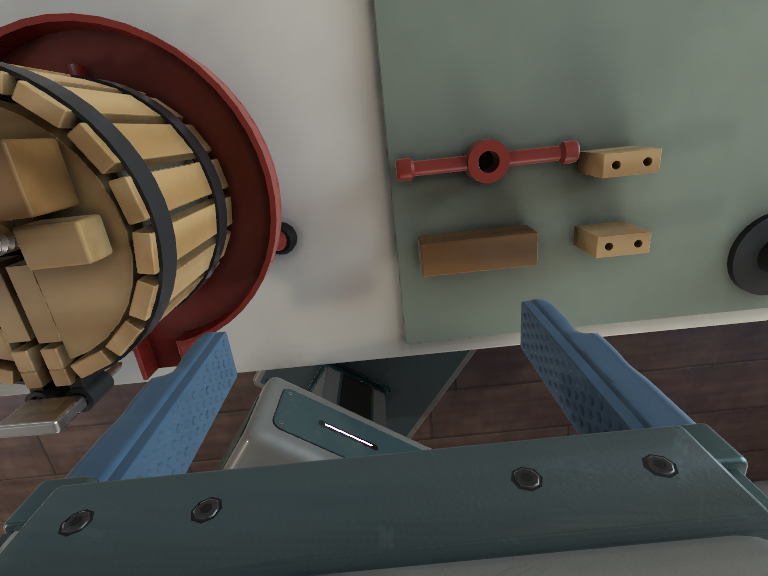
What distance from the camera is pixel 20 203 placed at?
0.169 m

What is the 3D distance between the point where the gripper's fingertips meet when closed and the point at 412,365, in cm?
87.5

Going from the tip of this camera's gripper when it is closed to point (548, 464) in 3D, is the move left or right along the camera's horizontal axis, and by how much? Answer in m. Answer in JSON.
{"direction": "right", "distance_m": 0.030}

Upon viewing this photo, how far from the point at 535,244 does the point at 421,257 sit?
97 millimetres

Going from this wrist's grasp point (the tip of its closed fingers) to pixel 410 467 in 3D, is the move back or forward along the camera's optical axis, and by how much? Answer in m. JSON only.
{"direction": "back", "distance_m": 0.092}

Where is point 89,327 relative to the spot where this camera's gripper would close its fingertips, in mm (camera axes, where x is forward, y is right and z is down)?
(58, -151, 1)

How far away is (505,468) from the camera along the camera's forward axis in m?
0.068

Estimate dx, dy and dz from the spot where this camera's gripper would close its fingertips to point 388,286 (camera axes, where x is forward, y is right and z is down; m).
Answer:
(0.249, 0.007, -0.021)

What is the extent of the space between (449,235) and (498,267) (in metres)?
0.051

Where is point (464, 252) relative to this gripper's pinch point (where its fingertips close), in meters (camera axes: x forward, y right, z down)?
(0.198, 0.072, -0.050)

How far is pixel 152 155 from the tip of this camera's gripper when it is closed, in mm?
159

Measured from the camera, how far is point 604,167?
32.5 centimetres

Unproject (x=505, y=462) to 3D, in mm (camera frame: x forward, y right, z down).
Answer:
(69, 20, 29)

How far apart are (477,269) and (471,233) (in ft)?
0.108

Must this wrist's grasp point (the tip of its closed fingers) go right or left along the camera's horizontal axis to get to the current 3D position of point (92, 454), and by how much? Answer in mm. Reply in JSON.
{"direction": "left", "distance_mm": 66}

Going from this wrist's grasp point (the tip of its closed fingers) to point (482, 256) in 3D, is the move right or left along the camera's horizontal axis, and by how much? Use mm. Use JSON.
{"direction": "right", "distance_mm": 87}

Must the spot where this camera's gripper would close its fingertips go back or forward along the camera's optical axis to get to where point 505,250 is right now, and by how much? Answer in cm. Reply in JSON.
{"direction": "forward", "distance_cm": 19.8}

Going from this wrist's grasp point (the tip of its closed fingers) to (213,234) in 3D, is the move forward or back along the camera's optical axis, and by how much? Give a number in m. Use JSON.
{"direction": "forward", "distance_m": 0.120}

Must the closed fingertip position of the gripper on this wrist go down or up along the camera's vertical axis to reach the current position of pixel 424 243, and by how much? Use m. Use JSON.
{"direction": "up", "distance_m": 0.057}

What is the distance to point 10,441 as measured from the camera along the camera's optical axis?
1.379 meters
